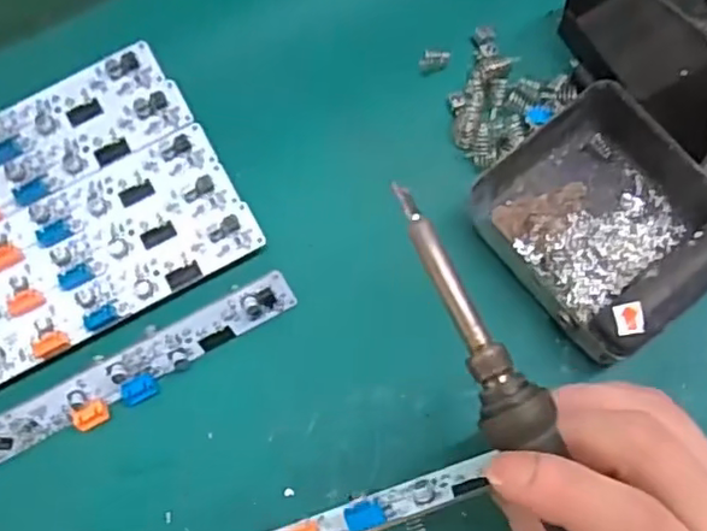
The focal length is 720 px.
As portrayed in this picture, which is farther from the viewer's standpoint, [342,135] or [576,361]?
[342,135]

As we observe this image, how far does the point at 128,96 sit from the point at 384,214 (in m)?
0.121

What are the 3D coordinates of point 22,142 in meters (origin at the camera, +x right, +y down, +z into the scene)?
(-0.139, -0.049, 0.333)

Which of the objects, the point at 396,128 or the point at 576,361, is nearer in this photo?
the point at 576,361

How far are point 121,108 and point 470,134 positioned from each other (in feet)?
0.494

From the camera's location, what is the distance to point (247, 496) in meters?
0.290

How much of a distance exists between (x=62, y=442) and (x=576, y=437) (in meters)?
0.213

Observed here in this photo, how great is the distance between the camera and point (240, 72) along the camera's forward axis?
342mm

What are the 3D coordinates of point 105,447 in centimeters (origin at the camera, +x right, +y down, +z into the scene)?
(-10.2, 7.7, 30.0)

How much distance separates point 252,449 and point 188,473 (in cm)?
2.8

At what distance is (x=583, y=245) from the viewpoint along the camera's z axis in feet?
0.985

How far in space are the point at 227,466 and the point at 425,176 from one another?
15.1cm

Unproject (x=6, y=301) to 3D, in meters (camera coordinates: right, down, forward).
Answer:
(-0.143, 0.018, 0.316)

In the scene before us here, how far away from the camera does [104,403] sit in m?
0.304

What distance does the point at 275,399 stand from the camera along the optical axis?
0.996 feet

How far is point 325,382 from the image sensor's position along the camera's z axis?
0.303 metres

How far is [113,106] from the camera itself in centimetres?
33.5

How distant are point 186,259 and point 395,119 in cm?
11.1

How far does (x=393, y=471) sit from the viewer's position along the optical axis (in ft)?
0.932

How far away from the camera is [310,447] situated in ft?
0.966
